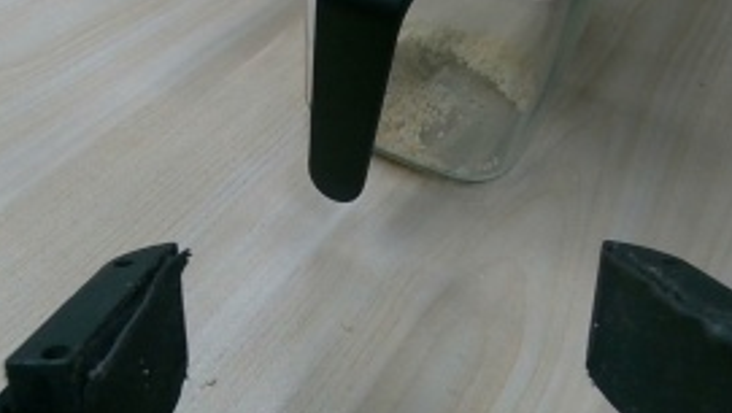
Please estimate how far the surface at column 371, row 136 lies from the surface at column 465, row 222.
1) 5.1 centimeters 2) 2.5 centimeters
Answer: 1
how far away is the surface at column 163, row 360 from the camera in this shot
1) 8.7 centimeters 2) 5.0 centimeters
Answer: 1
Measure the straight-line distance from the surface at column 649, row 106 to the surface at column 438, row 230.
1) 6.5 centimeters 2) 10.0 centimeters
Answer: 2
